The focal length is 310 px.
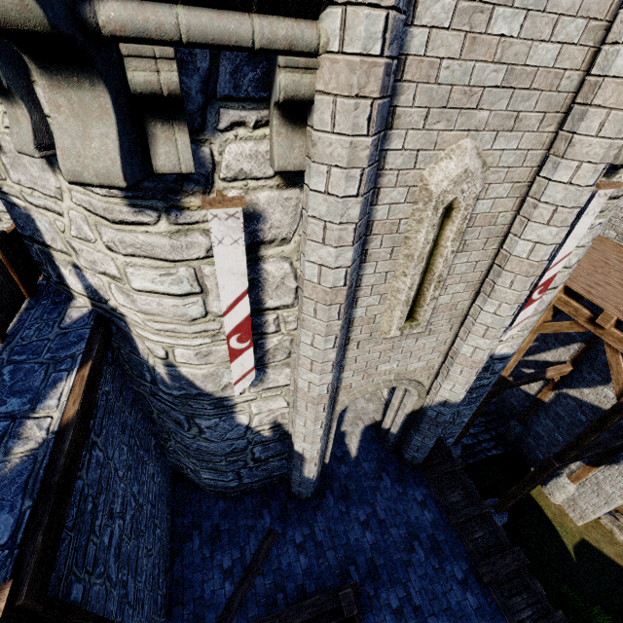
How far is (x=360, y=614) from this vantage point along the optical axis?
19.1 ft

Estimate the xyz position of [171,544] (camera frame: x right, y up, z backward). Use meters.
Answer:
(-2.90, -4.84, -6.47)

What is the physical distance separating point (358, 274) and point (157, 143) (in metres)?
2.60

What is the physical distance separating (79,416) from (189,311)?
156 cm

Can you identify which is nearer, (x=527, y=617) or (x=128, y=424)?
(x=128, y=424)

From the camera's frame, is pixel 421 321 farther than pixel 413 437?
No

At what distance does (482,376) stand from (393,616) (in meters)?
5.05

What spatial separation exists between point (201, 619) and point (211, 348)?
5.34 metres

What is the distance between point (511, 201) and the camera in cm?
407

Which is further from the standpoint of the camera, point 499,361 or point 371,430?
point 371,430

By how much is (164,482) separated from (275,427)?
3.00m

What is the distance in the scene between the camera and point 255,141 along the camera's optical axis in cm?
281

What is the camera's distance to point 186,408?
16.6 feet

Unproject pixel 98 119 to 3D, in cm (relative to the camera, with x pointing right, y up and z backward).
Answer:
(-147, 133, -215)

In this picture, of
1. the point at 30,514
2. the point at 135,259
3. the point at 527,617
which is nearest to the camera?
the point at 30,514

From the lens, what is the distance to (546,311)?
8.51m

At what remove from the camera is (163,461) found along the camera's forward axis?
6.83 m

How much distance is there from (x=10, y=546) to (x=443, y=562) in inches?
292

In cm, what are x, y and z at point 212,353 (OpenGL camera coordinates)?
(-136, -58, -428)

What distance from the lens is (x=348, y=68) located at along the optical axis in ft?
7.22

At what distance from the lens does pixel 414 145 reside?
127 inches

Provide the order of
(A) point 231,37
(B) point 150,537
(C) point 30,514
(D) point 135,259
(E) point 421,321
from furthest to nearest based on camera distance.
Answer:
(B) point 150,537
(E) point 421,321
(D) point 135,259
(C) point 30,514
(A) point 231,37

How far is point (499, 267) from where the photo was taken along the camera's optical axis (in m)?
4.48
